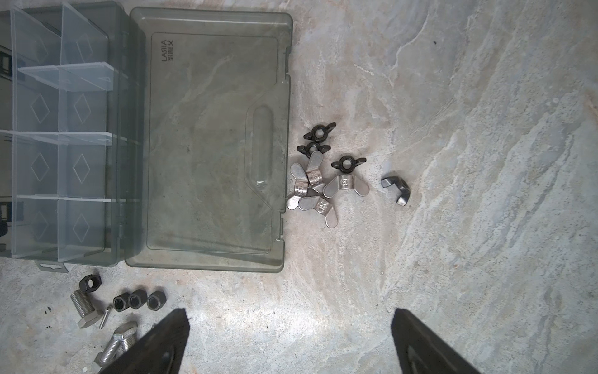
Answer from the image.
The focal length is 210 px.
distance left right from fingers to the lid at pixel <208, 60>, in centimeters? 10.4 centimeters left, approximately.
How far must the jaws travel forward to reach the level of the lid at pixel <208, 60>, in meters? Still 0.272 meters.
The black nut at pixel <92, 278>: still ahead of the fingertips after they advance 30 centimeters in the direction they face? nope
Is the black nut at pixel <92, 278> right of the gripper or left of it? The answer is left.
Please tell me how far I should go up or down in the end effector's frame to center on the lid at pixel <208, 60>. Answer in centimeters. The up/down offset of the lid at pixel <208, 60> from the tool axis, in the gripper frame, is 11.8 centimeters up.
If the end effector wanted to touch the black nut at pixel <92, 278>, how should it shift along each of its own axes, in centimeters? The gripper should go 28.3 centimeters left, 14.4 centimeters down and 16.6 centimeters forward.
